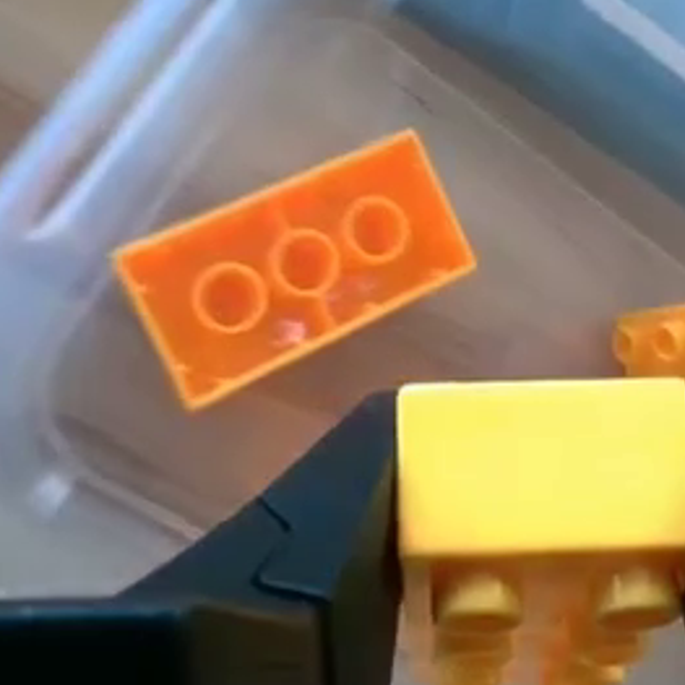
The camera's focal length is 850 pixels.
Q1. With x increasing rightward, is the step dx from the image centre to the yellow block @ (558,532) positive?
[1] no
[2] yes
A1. 2

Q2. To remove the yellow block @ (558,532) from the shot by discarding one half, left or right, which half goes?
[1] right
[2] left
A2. 1

